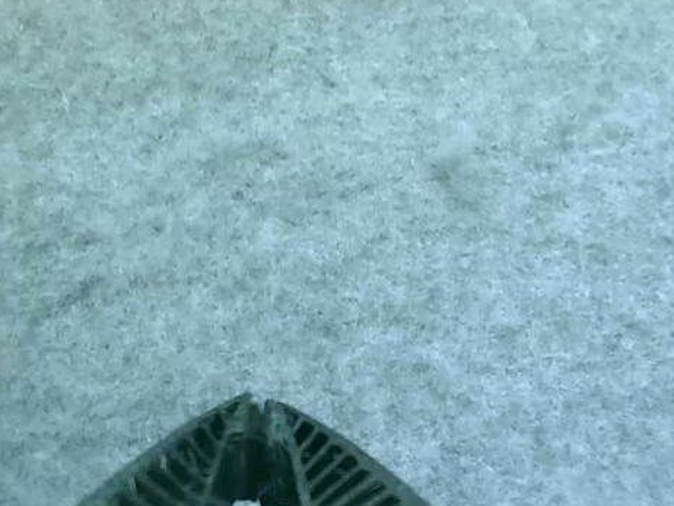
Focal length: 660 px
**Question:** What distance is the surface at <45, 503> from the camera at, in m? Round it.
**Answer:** 0.15 metres

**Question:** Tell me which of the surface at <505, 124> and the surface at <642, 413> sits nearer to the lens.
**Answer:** the surface at <642, 413>

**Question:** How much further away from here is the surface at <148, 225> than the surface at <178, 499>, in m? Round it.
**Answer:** 0.10 metres

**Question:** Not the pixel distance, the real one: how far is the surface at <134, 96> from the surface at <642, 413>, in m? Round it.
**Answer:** 0.18 metres

